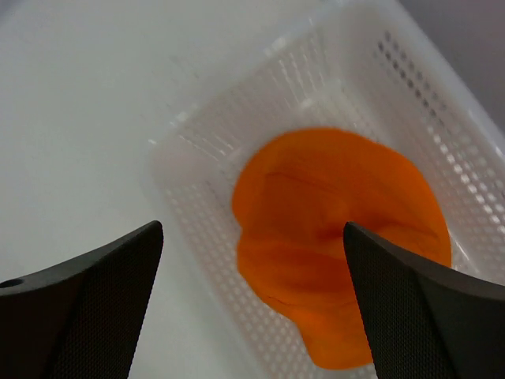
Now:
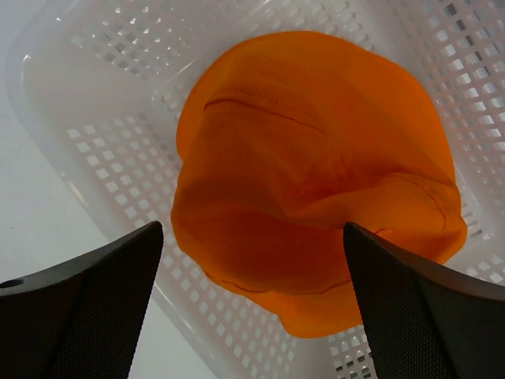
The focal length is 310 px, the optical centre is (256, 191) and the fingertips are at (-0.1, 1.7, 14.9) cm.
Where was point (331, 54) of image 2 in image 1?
[345, 145]
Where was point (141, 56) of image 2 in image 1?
[215, 142]
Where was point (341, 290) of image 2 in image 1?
[355, 308]
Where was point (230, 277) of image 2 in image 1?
[274, 293]
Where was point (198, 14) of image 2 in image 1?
[254, 115]
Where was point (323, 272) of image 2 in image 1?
[341, 292]
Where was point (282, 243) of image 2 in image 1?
[313, 270]
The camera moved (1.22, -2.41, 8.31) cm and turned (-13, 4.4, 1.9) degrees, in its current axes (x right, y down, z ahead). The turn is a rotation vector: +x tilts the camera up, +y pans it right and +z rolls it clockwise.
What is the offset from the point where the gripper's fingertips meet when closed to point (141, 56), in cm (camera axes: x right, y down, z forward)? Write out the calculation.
Match in image 1: (215, 142)
Lens distortion: small
With the camera's turn undone = (215, 142) rotated by (13, -4.4, -1.9) degrees = (184, 67)
Parallax in x = 184 - 141 = 43 px
Pixels from centre = 184 - 256 = -72 px
Depth = (focal length × move right - pixels from centre × move ahead) / parallax = (310 × 1.22 - (-72) × 8.31) / 43 = (378.2 - (-598.32)) / 43 = 976.52 / 43 = 22.7 cm
Right of the camera = (x - centre x) × depth / focal length = (141 - 256) × 22.7 / 310 = -8.4 cm
Down from the camera = (y - centre y) × depth / focal length = (56 - 191) × 22.7 / 310 = -9.9 cm
From the fingertips = (right, down, depth) - fingertips = (-8.4, -9.9, 22.7) - (-0.1, 1.7, 14.9) = (-8.3, -11.6, 7.8) cm
Would closing now pinch that exact spot? no
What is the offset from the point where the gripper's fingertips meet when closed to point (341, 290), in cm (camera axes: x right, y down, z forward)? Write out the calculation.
Match in image 1: (355, 308)
Lens distortion: small
With the camera's turn undone = (355, 308) rotated by (13, -4.4, -1.9) degrees = (327, 229)
Parallax in y = 229 - 290 = -61 px
Pixels from centre = 229 - 191 = 38 px
Depth = (focal length × move down - pixels from centre × move ahead) / parallax = (310 × (-2.41) - 38 × 8.31) / (-61) = (-747.1 - 315.78) / (-61) = -1062.88 / (-61) = 17.4 cm
Right of the camera = (x - centre x) × depth / focal length = (341 - 256) × 17.4 / 310 = 4.8 cm
Down from the camera = (y - centre y) × depth / focal length = (290 - 191) × 17.4 / 310 = 5.6 cm
From the fingertips = (right, down, depth) - fingertips = (4.8, 5.6, 17.4) - (-0.1, 1.7, 14.9) = (4.9, 3.9, 2.5) cm
Would closing now pinch that exact spot? no
